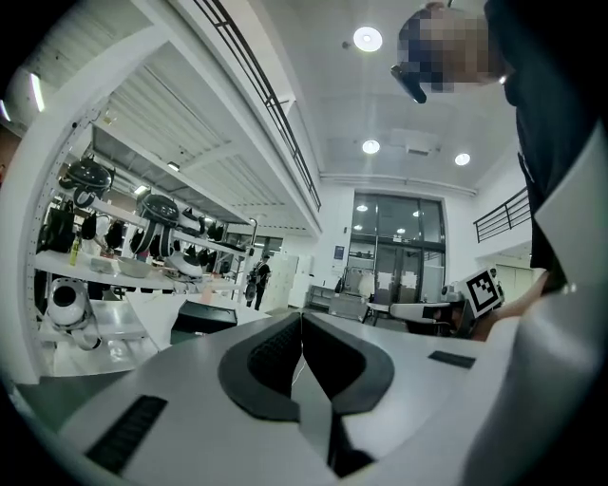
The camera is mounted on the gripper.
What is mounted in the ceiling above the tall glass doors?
round lights
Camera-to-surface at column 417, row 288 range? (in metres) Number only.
3.75
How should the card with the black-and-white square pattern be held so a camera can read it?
by its edges, pattern uncovered
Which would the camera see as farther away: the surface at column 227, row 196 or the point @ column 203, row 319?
surface at column 227, row 196
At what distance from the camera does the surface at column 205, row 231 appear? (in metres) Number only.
1.70
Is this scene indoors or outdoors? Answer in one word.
indoors
